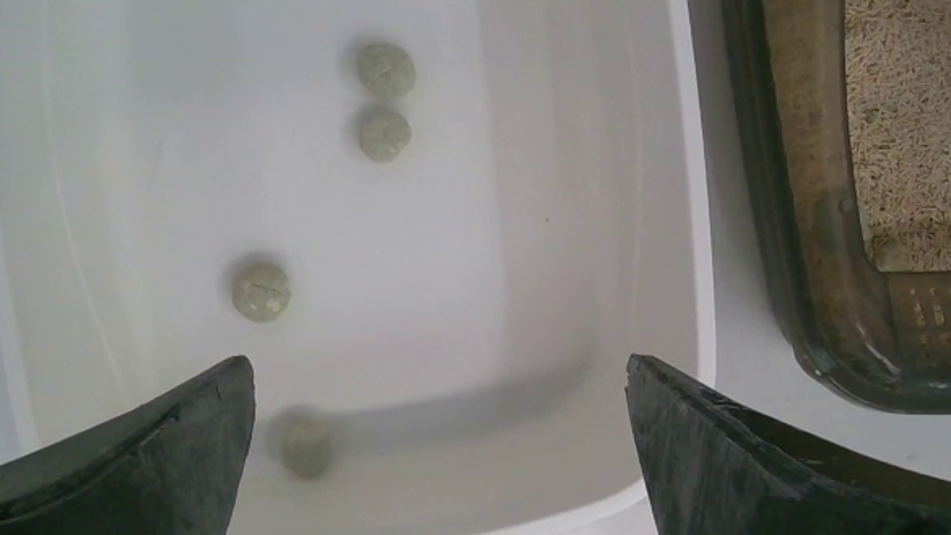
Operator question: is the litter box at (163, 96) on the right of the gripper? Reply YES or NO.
NO

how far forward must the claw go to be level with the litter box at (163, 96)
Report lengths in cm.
24.8 cm

